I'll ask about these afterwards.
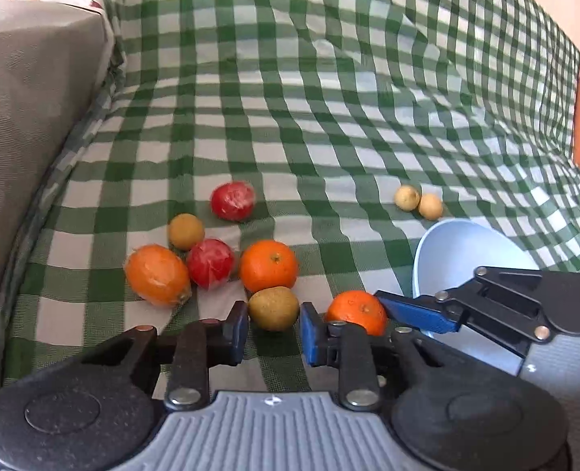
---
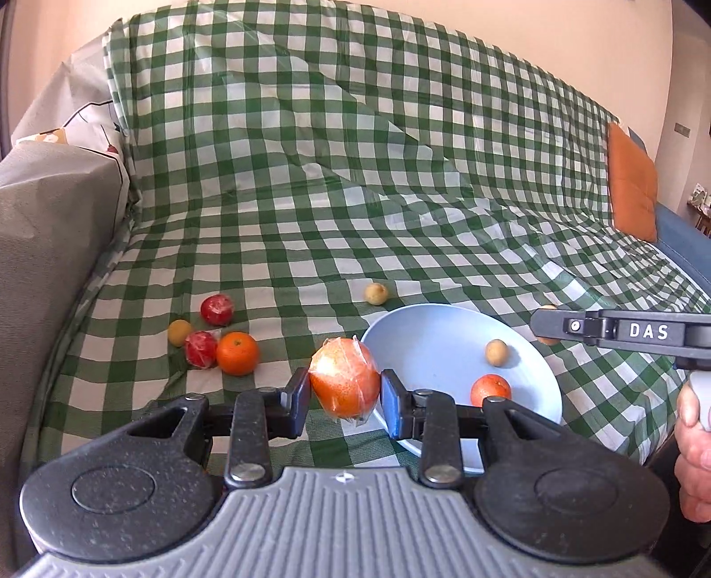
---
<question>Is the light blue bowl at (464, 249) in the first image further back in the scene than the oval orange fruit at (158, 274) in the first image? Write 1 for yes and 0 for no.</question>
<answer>1</answer>
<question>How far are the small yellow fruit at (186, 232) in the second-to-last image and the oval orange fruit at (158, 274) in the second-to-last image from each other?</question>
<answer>1.9 inches</answer>
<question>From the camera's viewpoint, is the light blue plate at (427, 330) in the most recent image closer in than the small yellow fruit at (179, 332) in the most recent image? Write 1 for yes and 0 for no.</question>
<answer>0</answer>
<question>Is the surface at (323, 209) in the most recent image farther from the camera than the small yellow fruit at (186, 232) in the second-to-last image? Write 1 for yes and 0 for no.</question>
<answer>1</answer>
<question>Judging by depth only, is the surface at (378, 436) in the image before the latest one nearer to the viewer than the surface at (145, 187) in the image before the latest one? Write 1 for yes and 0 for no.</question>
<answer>1</answer>
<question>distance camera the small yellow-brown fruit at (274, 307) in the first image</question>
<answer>5.8 inches</answer>
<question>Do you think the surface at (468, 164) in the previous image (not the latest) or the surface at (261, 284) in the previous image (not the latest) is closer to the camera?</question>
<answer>the surface at (261, 284) in the previous image (not the latest)</answer>
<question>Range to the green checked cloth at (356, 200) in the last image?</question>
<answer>22.0 inches</answer>
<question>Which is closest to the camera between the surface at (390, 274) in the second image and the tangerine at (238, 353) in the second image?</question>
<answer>the tangerine at (238, 353) in the second image</answer>
